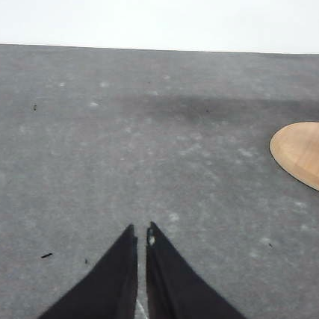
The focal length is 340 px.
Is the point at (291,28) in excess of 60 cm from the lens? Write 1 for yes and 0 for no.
1

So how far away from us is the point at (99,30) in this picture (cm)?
The camera is 66.8 cm from the point at (99,30).

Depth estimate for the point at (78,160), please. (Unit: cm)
It's roughly 35.3 cm from the lens.

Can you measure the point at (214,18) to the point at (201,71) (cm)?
Approximately 15.4 cm.

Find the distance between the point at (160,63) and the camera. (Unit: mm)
That's 638 mm.

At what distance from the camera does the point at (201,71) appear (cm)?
Estimated at 62.1 cm.

